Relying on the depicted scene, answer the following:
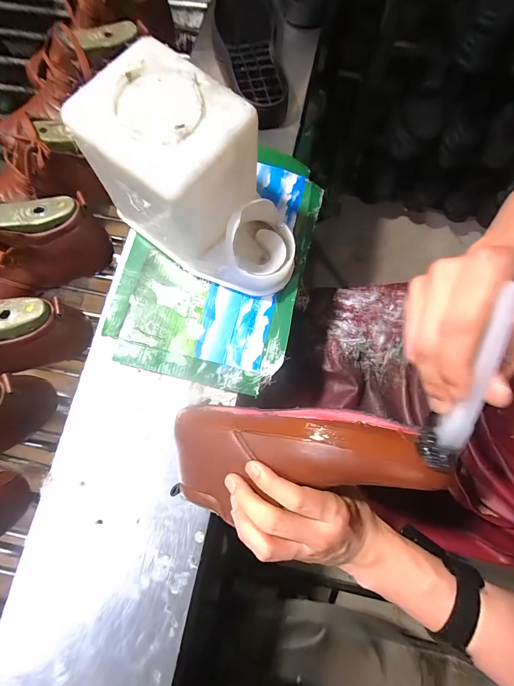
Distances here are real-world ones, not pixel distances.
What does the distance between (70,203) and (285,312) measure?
31.0 centimetres

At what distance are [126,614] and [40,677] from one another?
0.361 feet

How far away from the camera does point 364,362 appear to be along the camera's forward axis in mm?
505

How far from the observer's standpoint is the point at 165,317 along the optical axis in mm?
403

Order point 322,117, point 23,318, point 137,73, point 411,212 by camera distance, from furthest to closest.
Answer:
1. point 411,212
2. point 322,117
3. point 23,318
4. point 137,73

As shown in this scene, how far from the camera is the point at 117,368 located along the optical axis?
1.288ft

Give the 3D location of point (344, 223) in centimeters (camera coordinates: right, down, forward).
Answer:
(36.5, -50.1, 124.1)

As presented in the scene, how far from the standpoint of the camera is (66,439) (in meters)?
0.38

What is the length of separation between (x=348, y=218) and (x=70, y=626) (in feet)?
4.53

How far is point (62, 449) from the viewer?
1.241 ft

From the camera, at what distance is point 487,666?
0.26 m

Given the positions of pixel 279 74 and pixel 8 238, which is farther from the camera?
pixel 279 74

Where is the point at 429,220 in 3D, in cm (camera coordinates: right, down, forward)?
(73.6, -52.2, 126.5)

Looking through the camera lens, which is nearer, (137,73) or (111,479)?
(137,73)

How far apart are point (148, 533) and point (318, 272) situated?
1.09m

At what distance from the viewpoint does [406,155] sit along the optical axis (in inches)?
37.95

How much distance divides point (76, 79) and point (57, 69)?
1.25 inches

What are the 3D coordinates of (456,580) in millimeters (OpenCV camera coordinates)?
(188, 224, 279)

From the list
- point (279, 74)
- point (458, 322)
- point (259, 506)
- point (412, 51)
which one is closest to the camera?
point (458, 322)

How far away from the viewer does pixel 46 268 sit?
42.0 cm

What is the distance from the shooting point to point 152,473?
1.238 feet

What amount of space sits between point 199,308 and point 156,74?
24.3 cm

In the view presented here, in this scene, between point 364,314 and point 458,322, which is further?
point 364,314
